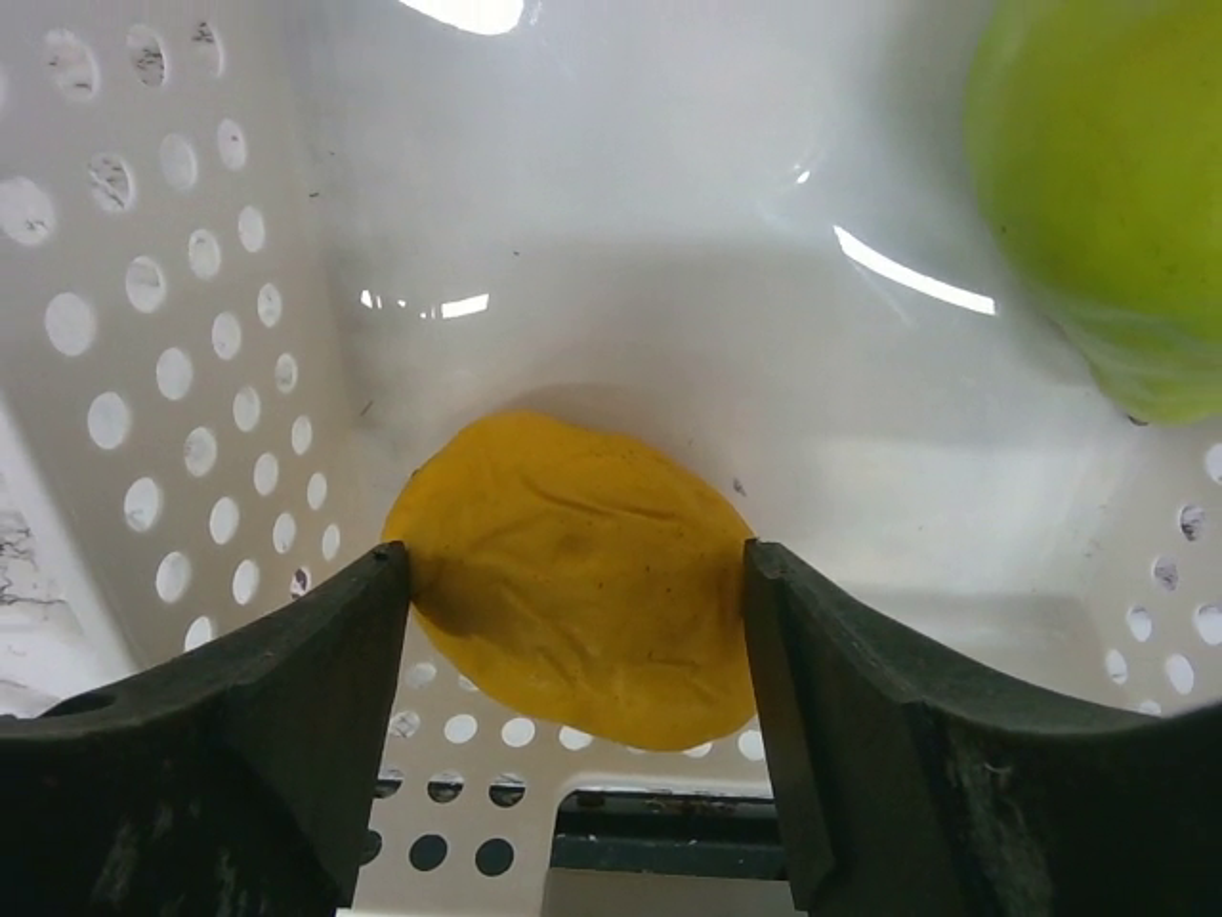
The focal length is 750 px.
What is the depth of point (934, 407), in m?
0.17
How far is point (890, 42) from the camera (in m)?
0.14
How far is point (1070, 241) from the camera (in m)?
0.10
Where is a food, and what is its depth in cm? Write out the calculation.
Location: (579, 562)
Edge pixels: (540, 716), (623, 436)
Apparent size = √((623 - 540)² + (716 - 436)²) = 292 px
Actual size ≈ 5.9 cm
Distance = focal length · actual size / apparent size = 750 · 5.9 / 292 = 15.2 cm
